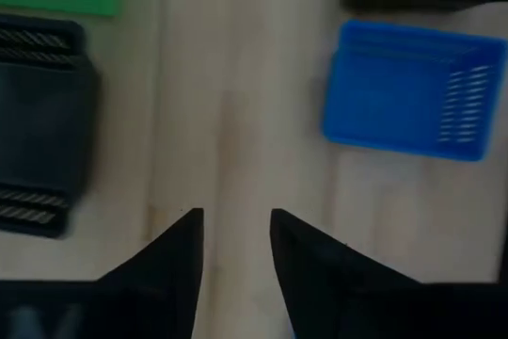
fingertip approach distance the black basket at (1, 122) = 24 cm.
lateral correction for the black basket at (1, 122) = Left.
